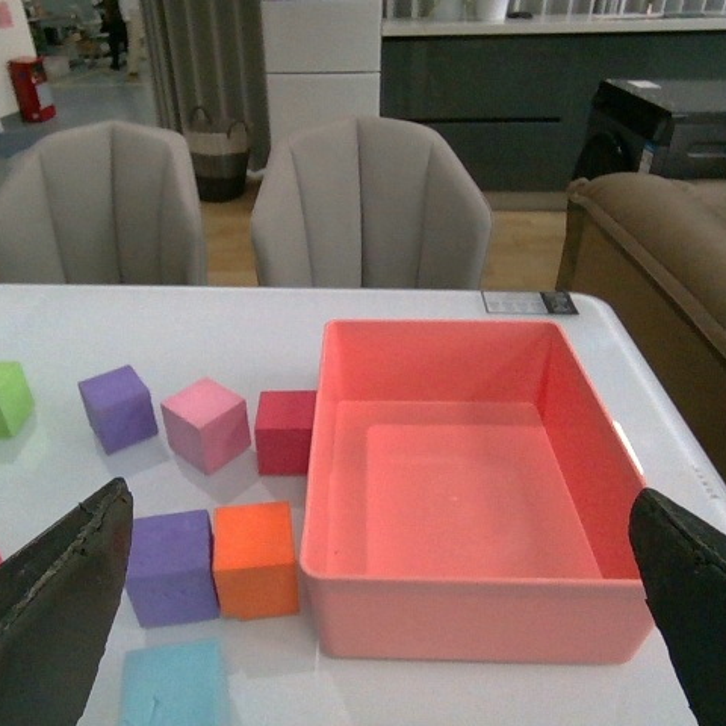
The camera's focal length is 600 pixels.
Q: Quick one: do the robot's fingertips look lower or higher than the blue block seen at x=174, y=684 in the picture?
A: higher
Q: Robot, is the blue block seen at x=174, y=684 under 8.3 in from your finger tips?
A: nope
